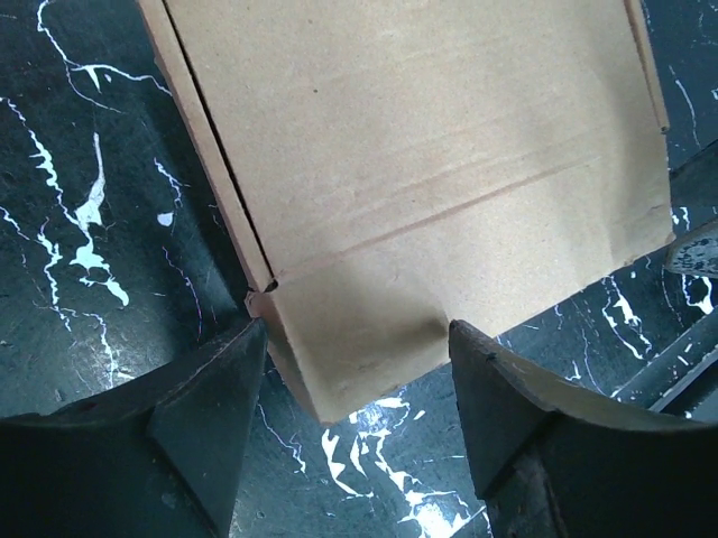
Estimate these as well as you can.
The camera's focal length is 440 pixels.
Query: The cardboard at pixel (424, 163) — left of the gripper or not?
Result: No.
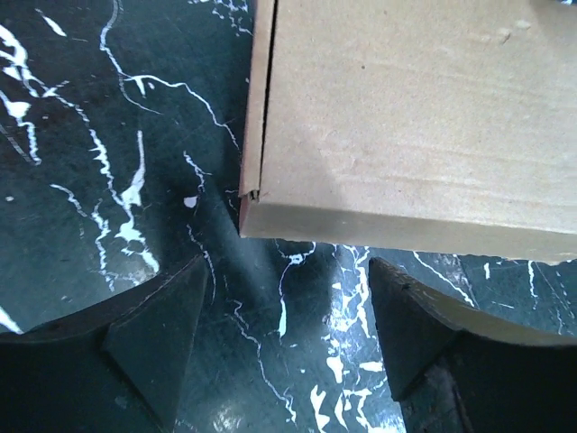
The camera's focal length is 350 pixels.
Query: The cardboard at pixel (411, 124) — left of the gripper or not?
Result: No.
